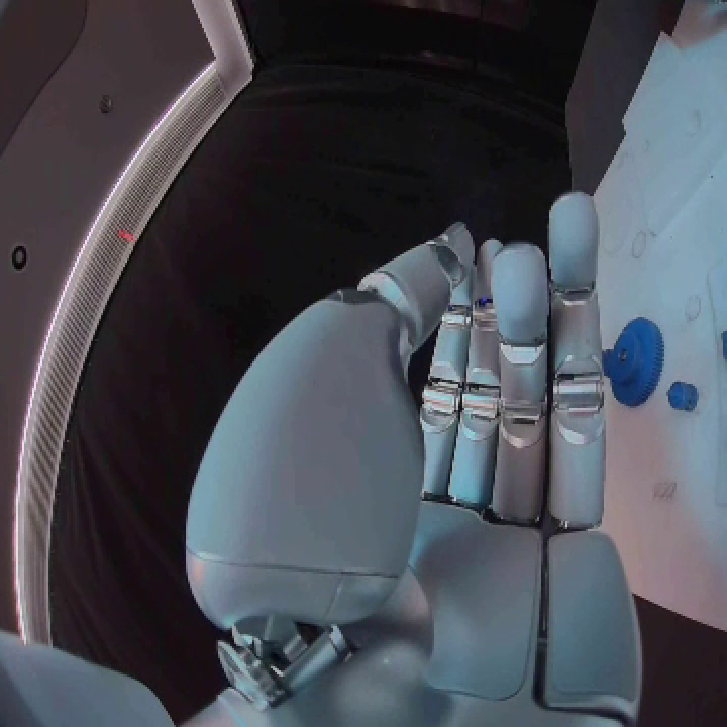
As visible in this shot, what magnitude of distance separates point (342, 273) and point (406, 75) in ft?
2.941

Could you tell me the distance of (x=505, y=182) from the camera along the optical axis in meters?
0.684

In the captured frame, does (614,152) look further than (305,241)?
No

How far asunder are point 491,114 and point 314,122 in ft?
2.431

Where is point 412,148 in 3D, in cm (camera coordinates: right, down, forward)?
(16.1, -60.0, 81.7)

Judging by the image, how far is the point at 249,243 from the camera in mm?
897

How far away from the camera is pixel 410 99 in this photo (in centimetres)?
88.7

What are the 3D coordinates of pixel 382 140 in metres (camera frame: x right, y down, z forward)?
(0.056, -0.653, 0.861)

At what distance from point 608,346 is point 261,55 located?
212.9 centimetres

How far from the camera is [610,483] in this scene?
165 mm

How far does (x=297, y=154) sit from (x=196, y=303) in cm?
60.8

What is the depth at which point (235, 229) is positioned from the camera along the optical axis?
939mm

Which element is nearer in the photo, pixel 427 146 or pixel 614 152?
pixel 614 152

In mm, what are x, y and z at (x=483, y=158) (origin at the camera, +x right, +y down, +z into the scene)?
(385, -539, 731)

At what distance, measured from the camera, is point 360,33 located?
0.922 metres

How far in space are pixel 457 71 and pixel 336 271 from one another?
908mm

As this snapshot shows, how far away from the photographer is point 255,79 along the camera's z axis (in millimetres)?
1329

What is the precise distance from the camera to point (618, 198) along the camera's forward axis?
204mm

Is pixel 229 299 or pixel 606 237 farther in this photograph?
pixel 229 299

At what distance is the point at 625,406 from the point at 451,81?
47.74 inches

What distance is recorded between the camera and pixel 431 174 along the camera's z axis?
2.533 feet
